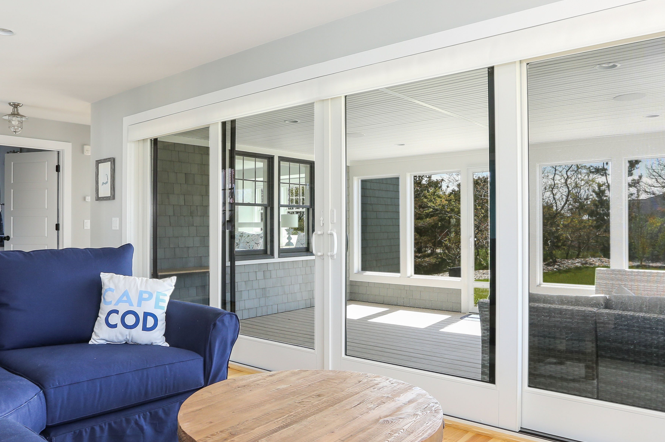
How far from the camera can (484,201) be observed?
282cm

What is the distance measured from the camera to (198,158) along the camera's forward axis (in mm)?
4397

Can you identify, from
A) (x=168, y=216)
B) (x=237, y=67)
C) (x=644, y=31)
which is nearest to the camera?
(x=644, y=31)

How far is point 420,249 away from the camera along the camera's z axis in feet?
10.2

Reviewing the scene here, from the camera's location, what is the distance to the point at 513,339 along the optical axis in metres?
2.63

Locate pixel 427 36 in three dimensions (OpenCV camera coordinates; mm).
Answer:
(519, -1008, 2931)

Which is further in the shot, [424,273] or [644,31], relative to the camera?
[424,273]

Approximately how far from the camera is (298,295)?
12.0 ft

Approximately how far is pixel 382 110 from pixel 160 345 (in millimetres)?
1853

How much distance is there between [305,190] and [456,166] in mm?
1101

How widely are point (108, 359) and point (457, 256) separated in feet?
6.03

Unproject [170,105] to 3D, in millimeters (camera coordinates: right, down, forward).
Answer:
(-1384, -980, 4498)

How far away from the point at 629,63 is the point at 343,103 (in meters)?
1.60

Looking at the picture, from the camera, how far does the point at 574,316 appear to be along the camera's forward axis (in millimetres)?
2542

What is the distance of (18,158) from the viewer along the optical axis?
6.74 m

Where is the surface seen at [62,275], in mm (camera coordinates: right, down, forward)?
(-1379, 277, 2672)

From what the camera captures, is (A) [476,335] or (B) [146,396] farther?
(A) [476,335]

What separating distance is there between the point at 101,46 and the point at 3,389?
9.21ft

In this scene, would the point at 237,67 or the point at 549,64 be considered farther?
the point at 237,67

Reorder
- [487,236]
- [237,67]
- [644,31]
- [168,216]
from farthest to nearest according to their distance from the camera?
1. [168,216]
2. [237,67]
3. [487,236]
4. [644,31]

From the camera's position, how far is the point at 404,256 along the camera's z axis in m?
3.16

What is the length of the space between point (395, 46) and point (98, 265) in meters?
2.05

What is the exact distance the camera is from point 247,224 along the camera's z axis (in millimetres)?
4010
